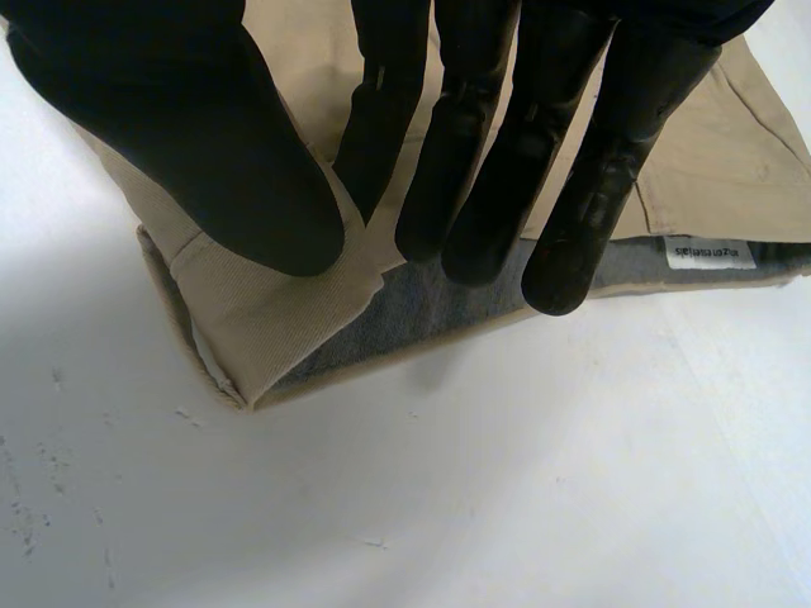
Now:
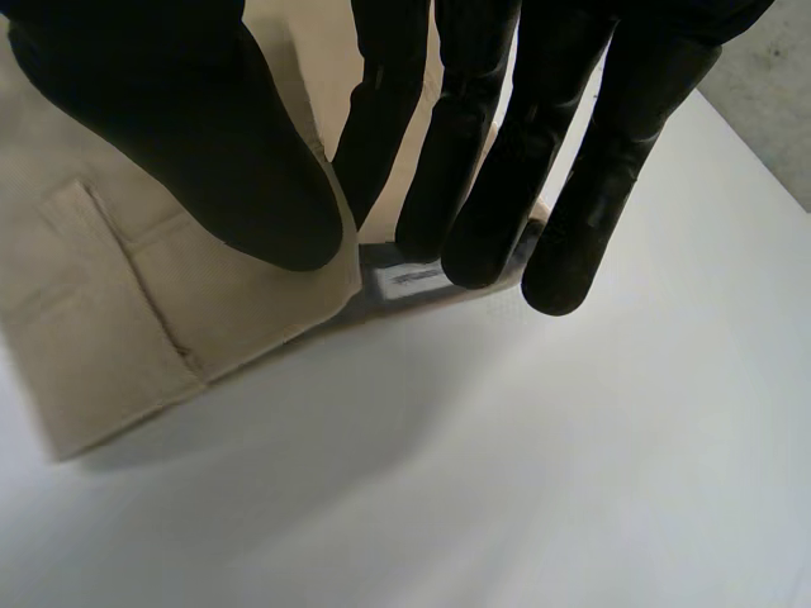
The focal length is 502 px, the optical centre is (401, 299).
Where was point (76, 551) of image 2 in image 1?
[282, 551]
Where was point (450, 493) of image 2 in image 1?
[645, 530]
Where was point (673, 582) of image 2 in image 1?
out of view
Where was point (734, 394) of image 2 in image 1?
out of view
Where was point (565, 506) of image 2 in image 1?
[753, 560]
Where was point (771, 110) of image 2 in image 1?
out of view
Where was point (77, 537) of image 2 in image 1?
[283, 535]
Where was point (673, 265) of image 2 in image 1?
out of view
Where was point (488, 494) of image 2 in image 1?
[680, 536]
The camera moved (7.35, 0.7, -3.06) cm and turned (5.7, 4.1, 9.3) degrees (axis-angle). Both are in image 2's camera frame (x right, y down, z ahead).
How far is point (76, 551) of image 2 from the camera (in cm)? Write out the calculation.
Same point in image 1: (282, 551)
Lens distortion: small
Without the rotation = (282, 551) rotated by (-5.7, -4.1, -9.3) degrees = (285, 643)
Parallax in x = 285 − 76 = 209 px
Pixels from centre = 285 − 401 = -116 px
Depth = (focal length × move right − pixels from centre × move ahead) / parallax = (502 × 7.35 − (-116) × (-3.06)) / 209 = (3689.7 − 354.96) / 209 = 3334.74 / 209 = 16.0 cm
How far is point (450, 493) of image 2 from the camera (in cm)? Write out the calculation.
Same point in image 1: (645, 530)
Lens distortion: small
Without the rotation = (645, 530) rotated by (-5.7, -4.1, -9.3) degrees = (651, 543)
Parallax in x = 651 − 450 = 201 px
Pixels from centre = 651 − 401 = 250 px
Depth = (focal length × move right − pixels from centre × move ahead) / parallax = (502 × 7.35 − 250 × (-3.06)) / 201 = (3689.7 − (-765)) / 201 = 4454.7 / 201 = 22.2 cm
